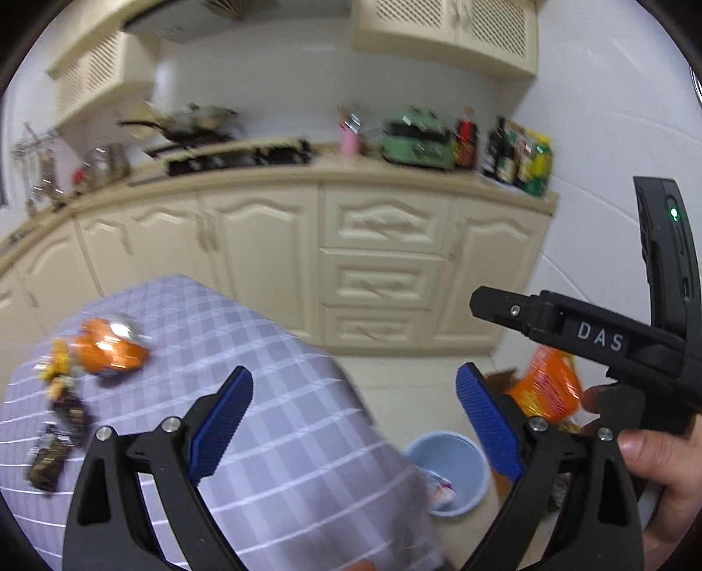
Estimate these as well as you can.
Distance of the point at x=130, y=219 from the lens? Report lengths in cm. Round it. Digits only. 76
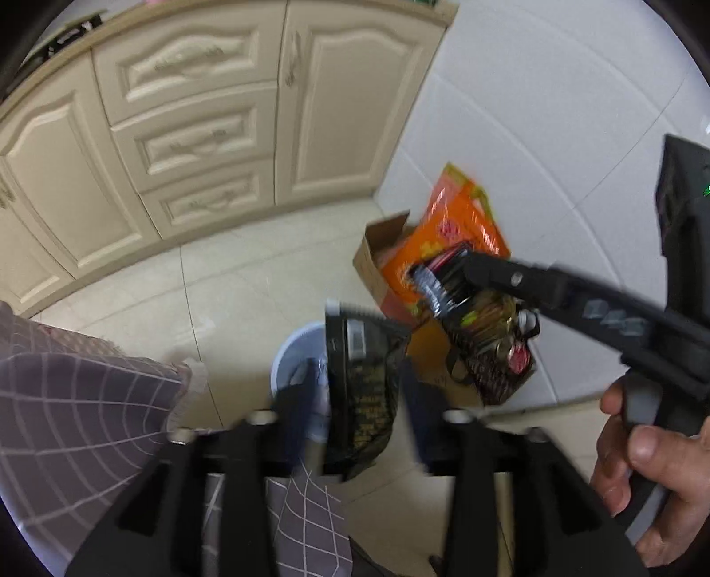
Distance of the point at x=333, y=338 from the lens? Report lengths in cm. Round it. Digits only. 12
